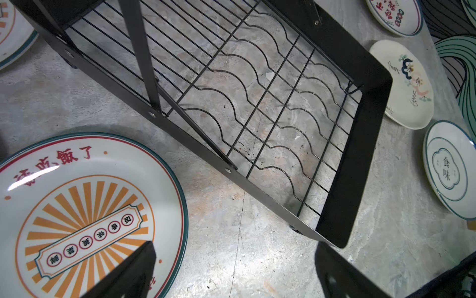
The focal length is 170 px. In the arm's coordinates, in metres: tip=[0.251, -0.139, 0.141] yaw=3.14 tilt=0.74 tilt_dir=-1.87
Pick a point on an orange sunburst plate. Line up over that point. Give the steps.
Orange sunburst plate: at (84, 206)
Going straight down, the gripper lands at: (207, 218)
Offset right in the image ≈ -0.138 m
Offset up in the image ≈ 0.018 m
Image right, in the arm's axes = (cos(yaw), sin(yaw)) = (cos(3.14), sin(3.14)) = (-1.000, 0.002)
Image up, in the arm's axes = (-sin(yaw), cos(yaw)) = (-0.002, -1.000)
Move = offset right × image right + offset up × image up = -0.138 × (-1.000, 0.002) + 0.018 × (-0.002, -1.000) = (0.138, -0.018) m
Target = tip + move = (0.251, -0.139) + (0.138, -0.018) = (0.389, -0.157) m
Length of the move = √(0.138² + (-0.018)²) = 0.139 m
Lined up to begin with (within 0.02 m)? 0.139 ≥ 0.02, so no
